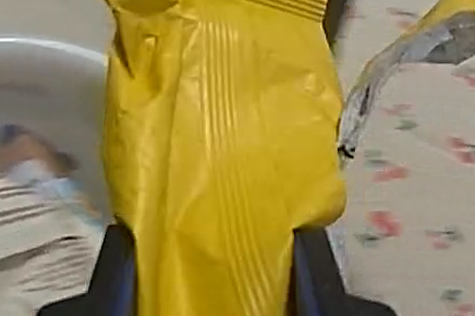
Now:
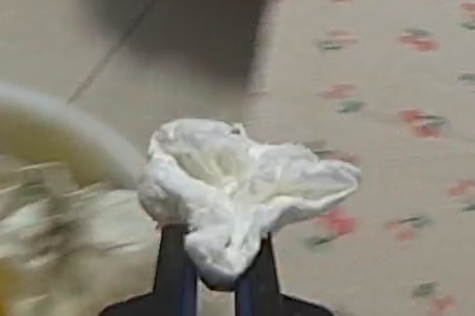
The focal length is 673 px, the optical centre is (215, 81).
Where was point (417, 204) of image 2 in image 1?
[453, 220]
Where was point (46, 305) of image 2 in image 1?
hidden
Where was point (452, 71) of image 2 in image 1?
out of view
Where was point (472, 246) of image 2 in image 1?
out of view
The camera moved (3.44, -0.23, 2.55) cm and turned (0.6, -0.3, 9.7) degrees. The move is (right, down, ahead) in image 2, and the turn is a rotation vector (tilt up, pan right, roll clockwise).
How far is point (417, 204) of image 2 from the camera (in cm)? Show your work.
In image 1: (453, 220)
Lens distortion: too large to triangulate
Depth by eye ≈ 23.6 cm
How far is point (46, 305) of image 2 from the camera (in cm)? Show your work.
In image 1: hidden, so can't triangulate
Depth by eye ≈ 20.2 cm
